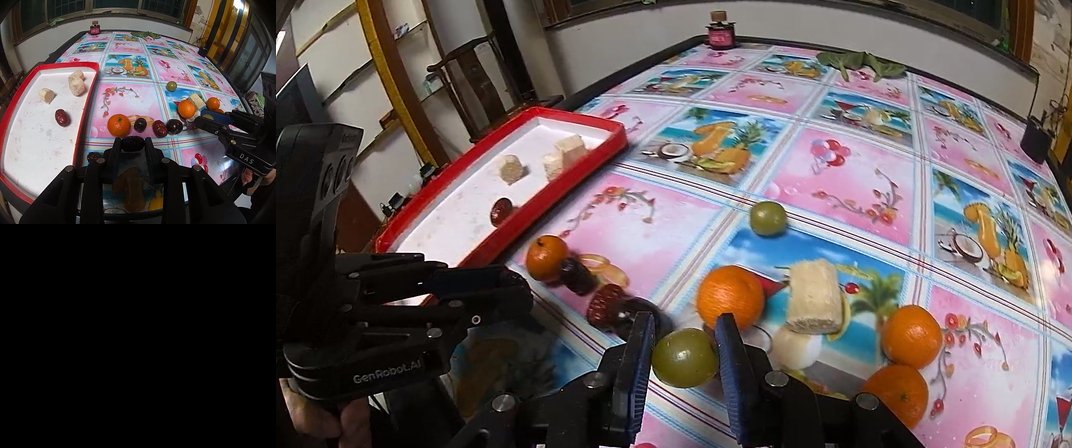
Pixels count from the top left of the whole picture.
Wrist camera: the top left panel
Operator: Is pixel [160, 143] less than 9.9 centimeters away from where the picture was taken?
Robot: no
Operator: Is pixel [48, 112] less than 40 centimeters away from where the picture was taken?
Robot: yes
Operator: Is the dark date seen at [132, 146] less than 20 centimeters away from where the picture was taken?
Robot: yes
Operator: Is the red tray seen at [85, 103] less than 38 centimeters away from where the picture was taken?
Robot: yes
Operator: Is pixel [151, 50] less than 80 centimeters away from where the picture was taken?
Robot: yes
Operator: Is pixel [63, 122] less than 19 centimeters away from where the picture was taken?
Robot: yes
